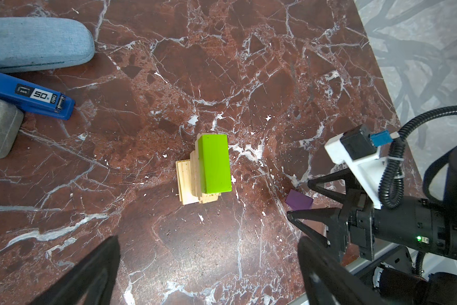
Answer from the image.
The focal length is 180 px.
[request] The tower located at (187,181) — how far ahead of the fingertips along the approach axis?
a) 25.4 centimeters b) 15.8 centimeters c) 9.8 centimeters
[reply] b) 15.8 centimeters
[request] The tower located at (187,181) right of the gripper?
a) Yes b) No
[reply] b) No
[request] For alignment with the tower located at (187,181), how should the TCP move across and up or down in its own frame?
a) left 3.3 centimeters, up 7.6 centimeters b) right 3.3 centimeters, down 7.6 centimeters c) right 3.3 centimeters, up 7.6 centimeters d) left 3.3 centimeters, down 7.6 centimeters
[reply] d) left 3.3 centimeters, down 7.6 centimeters
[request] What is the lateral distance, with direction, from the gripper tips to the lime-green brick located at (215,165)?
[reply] Right 0.8 centimeters
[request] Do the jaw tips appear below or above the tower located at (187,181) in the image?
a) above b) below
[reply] b) below
